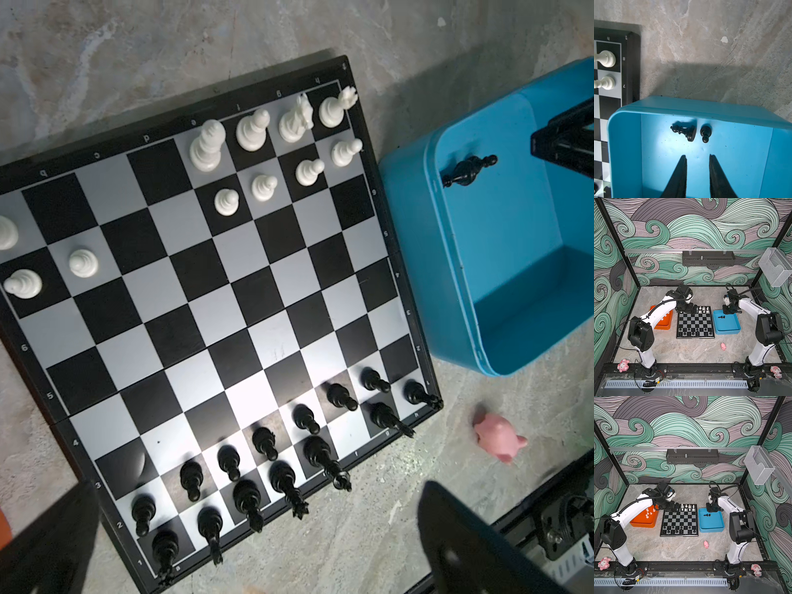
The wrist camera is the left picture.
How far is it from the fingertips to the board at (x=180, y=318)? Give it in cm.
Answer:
14.8
